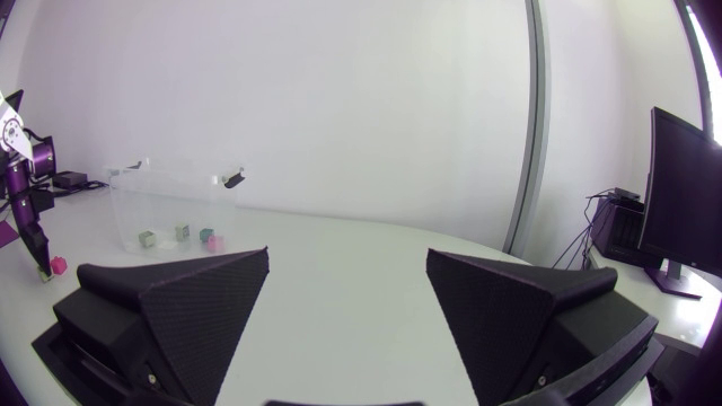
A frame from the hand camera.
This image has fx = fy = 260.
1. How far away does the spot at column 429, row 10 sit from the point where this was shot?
69.4 cm
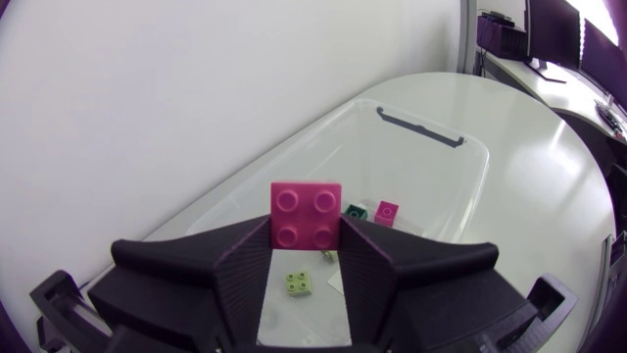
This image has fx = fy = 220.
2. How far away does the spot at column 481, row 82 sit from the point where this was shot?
60.3 cm
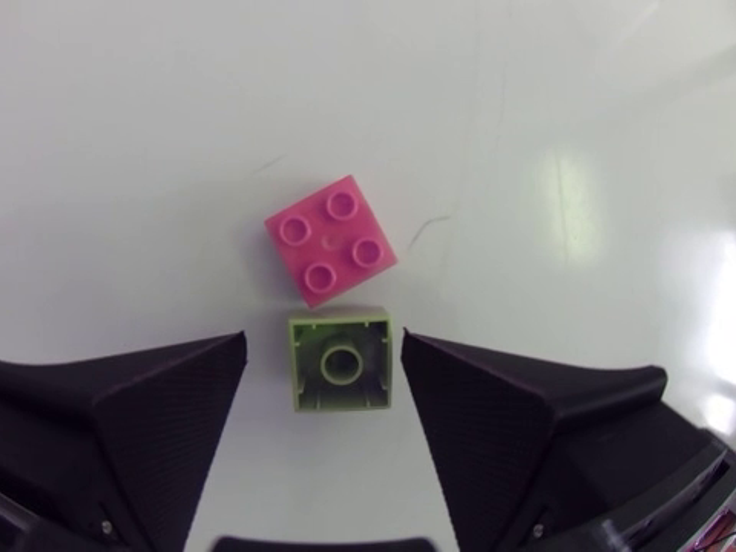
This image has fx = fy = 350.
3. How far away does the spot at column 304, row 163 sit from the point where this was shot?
12.1 cm
